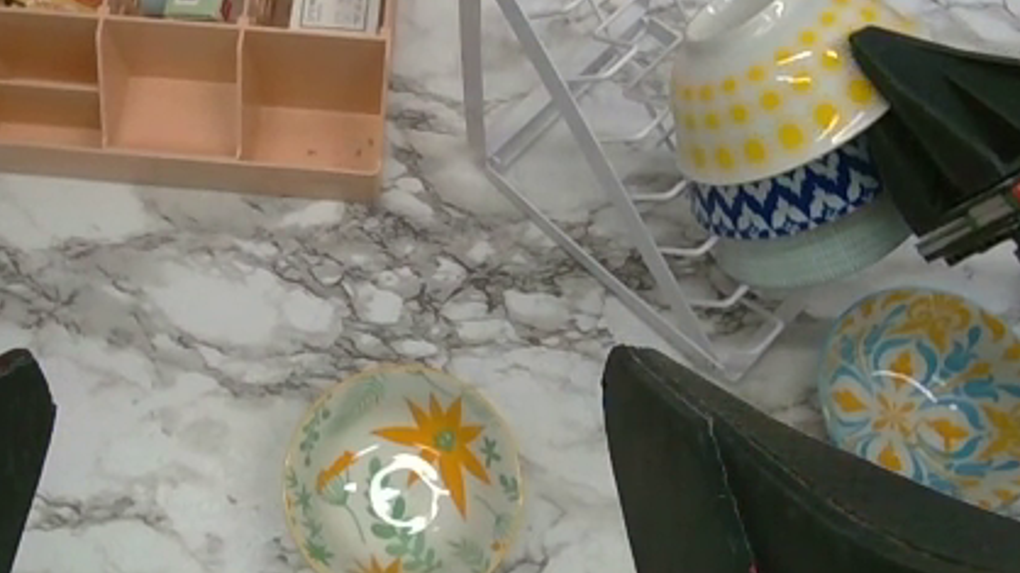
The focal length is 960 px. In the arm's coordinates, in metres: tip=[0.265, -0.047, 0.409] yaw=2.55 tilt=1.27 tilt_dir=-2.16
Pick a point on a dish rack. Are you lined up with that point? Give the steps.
Dish rack: pixel (474, 42)
Where the gripper would land if lowered vertically: (358, 561)
Offset right in the image ≈ 0.060 m
Offset up in the image ≈ 0.244 m
Image right, in the arm's axes = (cos(yaw), sin(yaw)) = (cos(2.55), sin(2.55)) = (-0.830, 0.558)
Image up, in the arm's axes = (-sin(yaw), cos(yaw)) = (-0.558, -0.830)
Move = offset right · image right + offset up · image up = 0.060 · (-0.830, 0.558) + 0.244 · (-0.558, -0.830) = (-0.186, -0.169) m
Goal = tip + move = (0.265, -0.047) + (-0.186, -0.169) = (0.079, -0.216) m
Distance to move = √((-0.186)² + (-0.169)²) = 0.251 m
Lined up (within 0.02 m)? 0.251 ≥ 0.02, so no
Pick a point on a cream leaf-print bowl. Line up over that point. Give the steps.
Cream leaf-print bowl: pixel (406, 484)
Where the gripper would land if lowered vertically: (358, 561)
Offset right in the image ≈ 0.025 m
Offset up in the image ≈ 0.041 m
Image right, in the arm's axes = (cos(yaw), sin(yaw)) = (cos(2.55), sin(2.55)) = (-0.830, 0.558)
Image up, in the arm's axes = (-sin(yaw), cos(yaw)) = (-0.558, -0.830)
Move = offset right · image right + offset up · image up = 0.025 · (-0.830, 0.558) + 0.041 · (-0.558, -0.830) = (-0.044, -0.020) m
Goal = tip + move = (0.265, -0.047) + (-0.044, -0.020) = (0.221, -0.067) m
Distance to move = √((-0.044)² + (-0.020)²) = 0.048 m
Lined up before moving (within 0.02 m)? 0.048 ≥ 0.02, so no
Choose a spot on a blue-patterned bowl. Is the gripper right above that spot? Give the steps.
Blue-patterned bowl: pixel (791, 193)
Where the gripper would land if lowered vertically: (358, 561)
Offset right in the image ≈ 0.203 m
Offset up in the image ≈ 0.152 m
Image right, in the arm's axes = (cos(yaw), sin(yaw)) = (cos(2.55), sin(2.55)) = (-0.830, 0.558)
Image up, in the arm's axes = (-sin(yaw), cos(yaw)) = (-0.558, -0.830)
Move = offset right · image right + offset up · image up = 0.203 · (-0.830, 0.558) + 0.152 · (-0.558, -0.830) = (-0.253, -0.013) m
Goal = tip + move = (0.265, -0.047) + (-0.253, -0.013) = (0.012, -0.060) m
Distance to move = √((-0.253)² + (-0.013)²) = 0.253 m
Lined up (within 0.02 m)? 0.253 ≥ 0.02, so no
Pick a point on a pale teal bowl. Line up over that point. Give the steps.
Pale teal bowl: pixel (816, 254)
Where the gripper would land if lowered vertically: (358, 561)
Offset right in the image ≈ 0.221 m
Offset up in the image ≈ 0.132 m
Image right, in the arm's axes = (cos(yaw), sin(yaw)) = (cos(2.55), sin(2.55)) = (-0.830, 0.558)
Image up, in the arm's axes = (-sin(yaw), cos(yaw)) = (-0.558, -0.830)
Move = offset right · image right + offset up · image up = 0.221 · (-0.830, 0.558) + 0.132 · (-0.558, -0.830) = (-0.257, 0.014) m
Goal = tip + move = (0.265, -0.047) + (-0.257, 0.014) = (0.008, -0.033) m
Distance to move = √((-0.257)² + 0.014²) = 0.257 m
Lined up before moving (within 0.02 m)? 0.257 ≥ 0.02, so no
